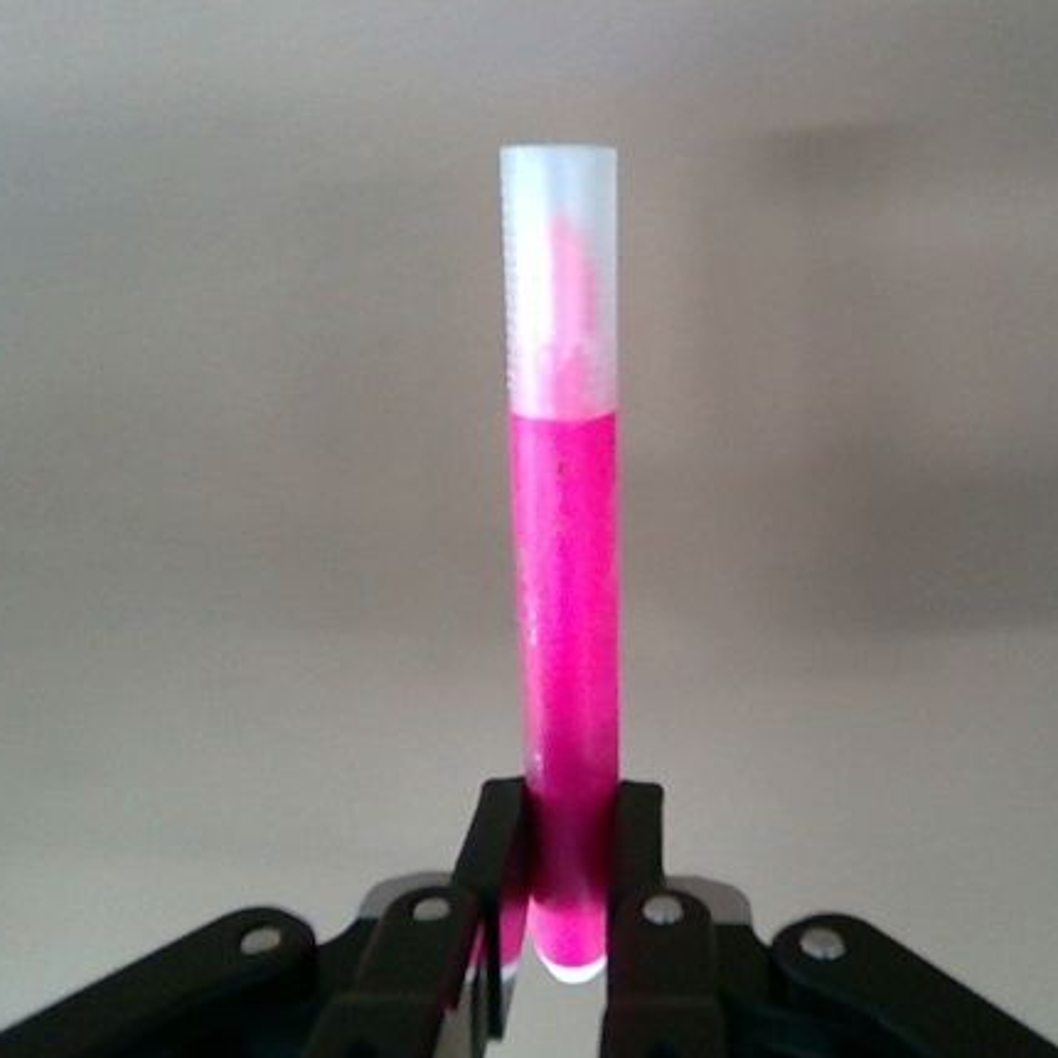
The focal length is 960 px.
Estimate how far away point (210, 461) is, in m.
0.246
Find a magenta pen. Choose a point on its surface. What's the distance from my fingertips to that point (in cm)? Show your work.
Where the fingertips would meet: pixel (578, 842), depth ~ 16.4 cm
Magenta pen: pixel (562, 185), depth ~ 12.0 cm
Forward = object depth - fingertip depth = 12.0 - 16.4 = -4.4 cm
Right of the fingertips ~ 0.1 cm
Down from the fingertips ~ -9.9 cm
Straight-line distance = sqrt(forward**2 + right**2 + down**2) = sqrt((-4.4)**2 + 0.1**2 + (-9.9)**2) = 10.8 cm
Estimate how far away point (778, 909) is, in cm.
30.2
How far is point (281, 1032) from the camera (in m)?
0.105
